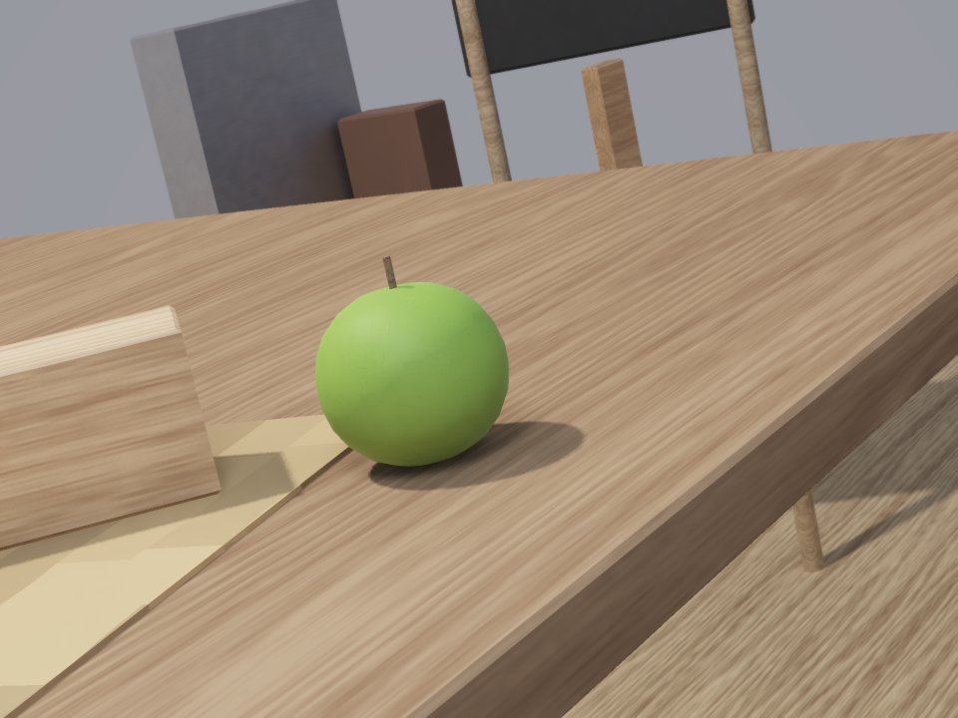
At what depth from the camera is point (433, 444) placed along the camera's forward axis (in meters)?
0.523

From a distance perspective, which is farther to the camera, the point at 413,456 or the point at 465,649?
the point at 413,456

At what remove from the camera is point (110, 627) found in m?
0.452

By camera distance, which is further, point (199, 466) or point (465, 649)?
point (199, 466)

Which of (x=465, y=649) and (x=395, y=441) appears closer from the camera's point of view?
(x=465, y=649)

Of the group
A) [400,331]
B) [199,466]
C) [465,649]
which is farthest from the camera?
[199,466]

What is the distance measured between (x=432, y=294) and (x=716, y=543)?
0.119 meters

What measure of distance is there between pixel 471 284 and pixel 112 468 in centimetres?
30.3

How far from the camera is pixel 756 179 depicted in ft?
3.085

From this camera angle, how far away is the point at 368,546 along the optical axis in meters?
0.478

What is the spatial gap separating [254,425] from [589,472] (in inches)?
6.82

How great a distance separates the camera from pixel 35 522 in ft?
1.776

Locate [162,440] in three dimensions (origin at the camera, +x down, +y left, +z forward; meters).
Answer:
(0.026, 0.100, 0.545)

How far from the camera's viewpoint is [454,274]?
0.850 m

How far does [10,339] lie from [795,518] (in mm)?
1425

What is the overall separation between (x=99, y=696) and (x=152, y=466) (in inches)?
5.60

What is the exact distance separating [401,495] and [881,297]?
214 mm

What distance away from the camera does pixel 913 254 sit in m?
0.686

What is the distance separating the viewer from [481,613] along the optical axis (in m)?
0.413

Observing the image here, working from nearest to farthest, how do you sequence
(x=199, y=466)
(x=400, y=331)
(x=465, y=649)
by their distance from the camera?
(x=465, y=649), (x=400, y=331), (x=199, y=466)

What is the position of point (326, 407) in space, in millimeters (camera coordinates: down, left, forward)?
(15, 47, 531)

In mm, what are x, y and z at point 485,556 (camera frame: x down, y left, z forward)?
(52, -2, 451)

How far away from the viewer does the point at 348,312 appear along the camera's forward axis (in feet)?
1.744
